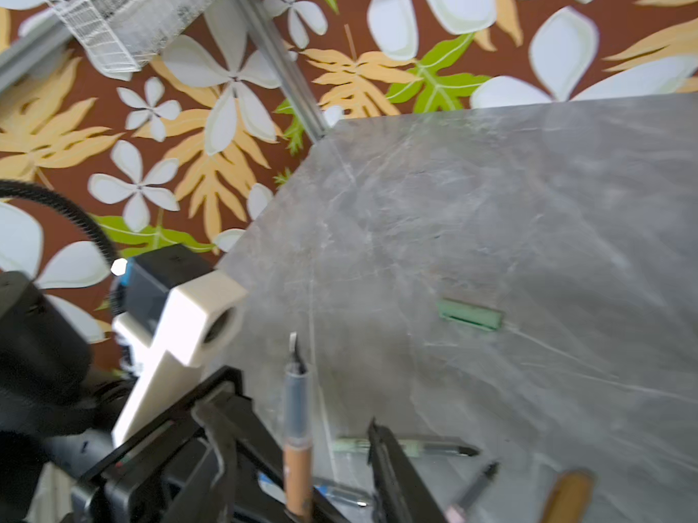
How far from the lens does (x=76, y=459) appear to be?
0.173m

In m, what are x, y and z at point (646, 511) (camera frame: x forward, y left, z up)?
(0.233, -0.169, -0.136)

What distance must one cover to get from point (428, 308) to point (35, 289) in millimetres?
327

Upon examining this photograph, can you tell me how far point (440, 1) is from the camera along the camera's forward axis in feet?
1.498

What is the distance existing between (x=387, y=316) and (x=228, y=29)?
587mm

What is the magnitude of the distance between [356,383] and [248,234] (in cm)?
38.6

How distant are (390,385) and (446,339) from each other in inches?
2.63

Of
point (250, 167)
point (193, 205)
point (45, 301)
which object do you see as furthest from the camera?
point (250, 167)

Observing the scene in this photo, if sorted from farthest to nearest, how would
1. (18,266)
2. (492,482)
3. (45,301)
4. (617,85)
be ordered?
(18,266), (617,85), (492,482), (45,301)

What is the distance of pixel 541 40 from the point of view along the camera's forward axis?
1.423 feet

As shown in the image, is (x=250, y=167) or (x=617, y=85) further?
(x=250, y=167)

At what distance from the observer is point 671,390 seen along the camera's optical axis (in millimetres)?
261

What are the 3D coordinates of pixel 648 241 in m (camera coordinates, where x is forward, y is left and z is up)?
(0.325, -0.242, 0.016)

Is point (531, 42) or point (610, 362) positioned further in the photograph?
point (531, 42)

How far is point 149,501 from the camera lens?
0.452 feet

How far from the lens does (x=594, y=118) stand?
1.410 ft

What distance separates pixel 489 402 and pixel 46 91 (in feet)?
2.197

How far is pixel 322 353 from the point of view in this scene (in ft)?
1.310

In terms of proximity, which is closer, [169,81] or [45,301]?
[45,301]

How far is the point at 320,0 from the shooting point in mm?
549

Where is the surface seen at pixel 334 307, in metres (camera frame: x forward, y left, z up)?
(0.434, 0.022, -0.054)

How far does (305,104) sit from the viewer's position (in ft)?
2.435

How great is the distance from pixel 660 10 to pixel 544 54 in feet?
0.327
